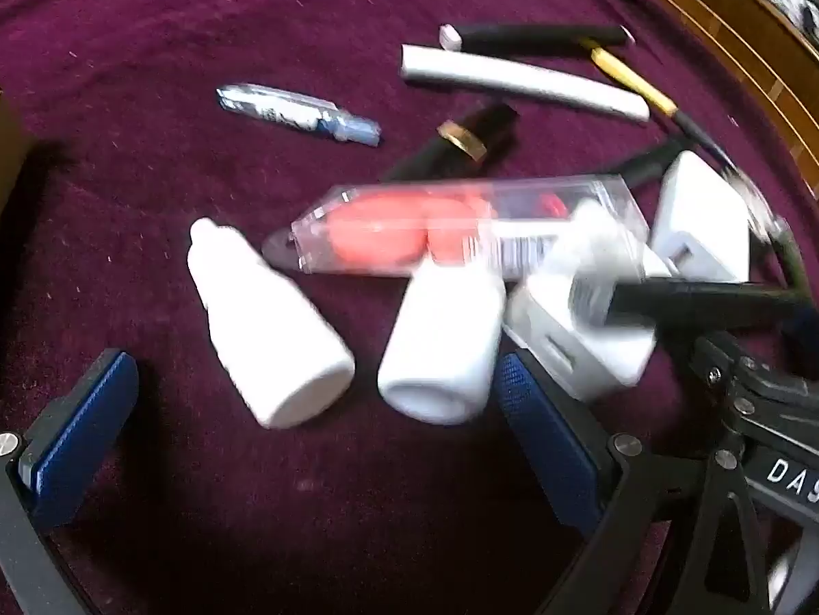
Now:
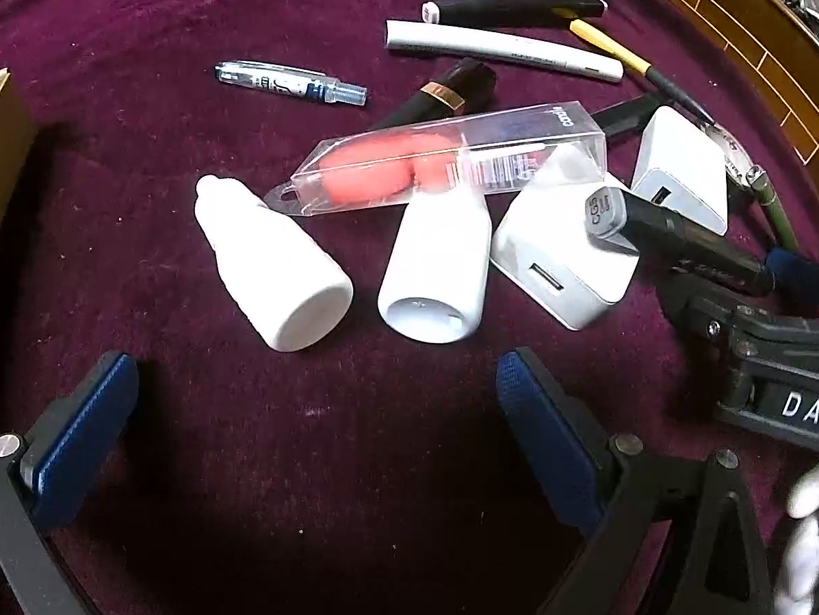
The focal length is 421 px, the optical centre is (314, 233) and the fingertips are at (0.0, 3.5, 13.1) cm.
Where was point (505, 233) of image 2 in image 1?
[520, 303]
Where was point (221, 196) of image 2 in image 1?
[217, 248]
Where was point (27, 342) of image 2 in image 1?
[14, 380]
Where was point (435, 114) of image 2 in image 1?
[451, 162]
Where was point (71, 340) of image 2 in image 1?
[58, 384]
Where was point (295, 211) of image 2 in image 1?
[297, 265]
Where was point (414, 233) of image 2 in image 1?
[421, 306]
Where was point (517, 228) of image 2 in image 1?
[533, 294]
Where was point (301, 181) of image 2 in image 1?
[305, 232]
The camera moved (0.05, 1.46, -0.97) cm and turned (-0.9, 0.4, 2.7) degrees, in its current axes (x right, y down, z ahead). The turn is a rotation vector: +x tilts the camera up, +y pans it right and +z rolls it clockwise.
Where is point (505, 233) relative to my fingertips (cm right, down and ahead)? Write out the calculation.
Same point in image 1: (520, 303)
Lens distortion: too large to triangulate
Depth: about 11.6 cm
Right of the camera: about 5.7 cm
Down from the camera: about 0.0 cm
Offset = (right, down, depth) - fingertips = (5.7, 0.0, 11.6) - (0.0, 3.5, 13.1) = (5.7, -3.5, -1.5) cm
Between the fingers? no
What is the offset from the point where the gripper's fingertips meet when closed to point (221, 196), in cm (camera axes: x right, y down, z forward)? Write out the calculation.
Same point in image 1: (217, 248)
Lens distortion: small
Corrected for the turn = (217, 248) rotated by (0.9, -0.4, -2.7) degrees = (215, 246)
Disparity in y = 246 - 196 = 50 px
Pixels from centre = 246 - 233 = 13 px
Depth = (focal length * move down - pixels from centre * move ahead) / disparity = (421 * 1.46 - 13 * (-0.97)) / 50 = (614.66 - (-12.61)) / 50 = 627.27 / 50 = 12.5 cm
Right of the camera = (x - centre x) * depth / focal length = (221 - 314) * 12.5 / 421 = -2.8 cm
Down from the camera = (y - centre y) * depth / focal length = (196 - 233) * 12.5 / 421 = -1.1 cm
Offset = (right, down, depth) - fingertips = (-2.8, -1.1, 12.5) - (0.0, 3.5, 13.1) = (-2.8, -4.6, -0.6) cm
Between the fingers? no
